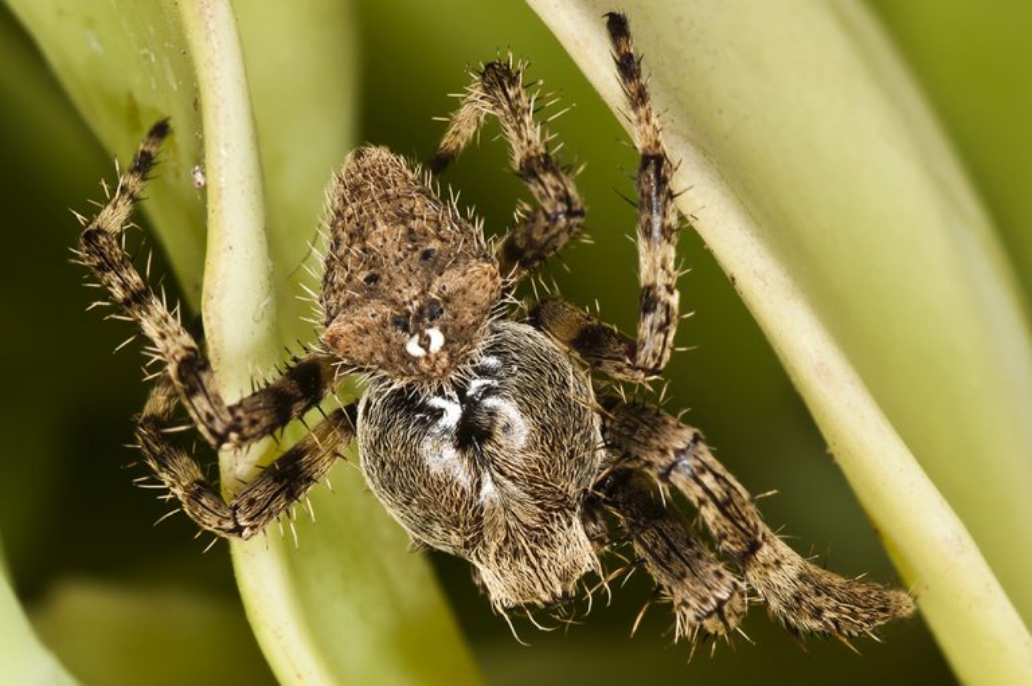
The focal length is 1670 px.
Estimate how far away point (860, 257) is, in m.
0.031
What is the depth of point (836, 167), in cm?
3.1
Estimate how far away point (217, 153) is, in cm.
2.8
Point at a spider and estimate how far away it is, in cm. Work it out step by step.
Pixel: (489, 389)
Edges: (113, 195), (906, 611)
Apparent span = sqrt((906 - 113)^2 + (611 - 195)^2) = 895 px
True span: about 1.9 cm
Depth = focal length * true span / apparent span = 1670 * 1.9 / 895 = 3.5 cm
